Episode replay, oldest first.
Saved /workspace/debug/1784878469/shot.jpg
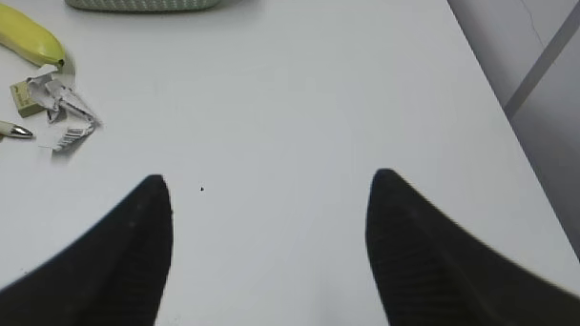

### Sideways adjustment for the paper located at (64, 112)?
Left by 17.9 cm.

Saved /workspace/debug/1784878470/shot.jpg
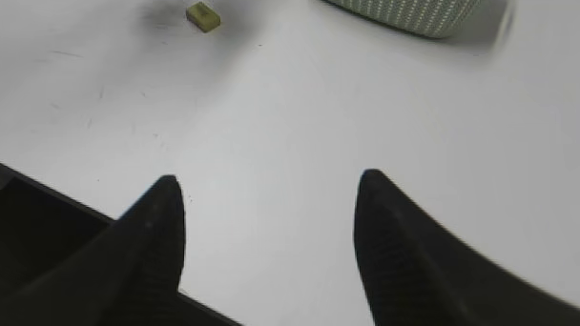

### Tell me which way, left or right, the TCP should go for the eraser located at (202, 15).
Left.

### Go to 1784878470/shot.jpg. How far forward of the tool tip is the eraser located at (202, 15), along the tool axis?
38.1 cm.

